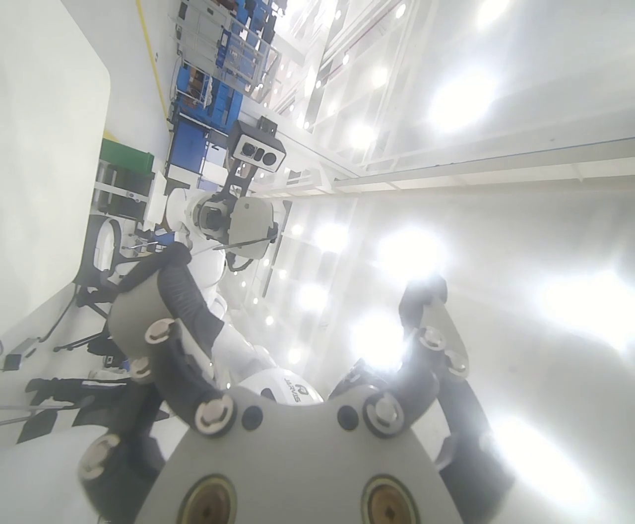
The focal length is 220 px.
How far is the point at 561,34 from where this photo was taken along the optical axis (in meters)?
2.04

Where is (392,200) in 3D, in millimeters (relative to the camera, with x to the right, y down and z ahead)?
(1344, -931, 3428)

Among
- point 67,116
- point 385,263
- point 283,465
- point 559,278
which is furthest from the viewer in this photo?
point 385,263

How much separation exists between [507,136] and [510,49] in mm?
1002

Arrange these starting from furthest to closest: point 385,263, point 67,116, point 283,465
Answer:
point 385,263 > point 67,116 > point 283,465

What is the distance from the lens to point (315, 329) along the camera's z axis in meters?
4.33

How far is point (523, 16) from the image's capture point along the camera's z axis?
232.4 cm

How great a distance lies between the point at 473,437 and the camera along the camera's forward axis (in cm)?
7.3

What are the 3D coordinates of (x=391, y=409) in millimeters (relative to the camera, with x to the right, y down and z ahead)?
(24, 42, 62)

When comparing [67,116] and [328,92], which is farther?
[328,92]

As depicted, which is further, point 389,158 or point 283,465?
point 389,158

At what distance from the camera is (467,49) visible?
277.2cm

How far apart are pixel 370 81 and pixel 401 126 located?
168.6 centimetres

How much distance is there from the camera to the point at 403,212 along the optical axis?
3.20 meters

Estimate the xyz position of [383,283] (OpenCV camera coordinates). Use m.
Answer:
(1.121, 0.335, 3.184)

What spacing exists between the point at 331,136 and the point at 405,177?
3.29 meters

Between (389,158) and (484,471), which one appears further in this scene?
(389,158)

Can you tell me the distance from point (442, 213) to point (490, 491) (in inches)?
124.88

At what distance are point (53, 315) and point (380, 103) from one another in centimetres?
528.2

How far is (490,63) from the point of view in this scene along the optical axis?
2.49 m

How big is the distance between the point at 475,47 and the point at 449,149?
125.6 centimetres

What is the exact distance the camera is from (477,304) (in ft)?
7.23

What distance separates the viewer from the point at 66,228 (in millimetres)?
468
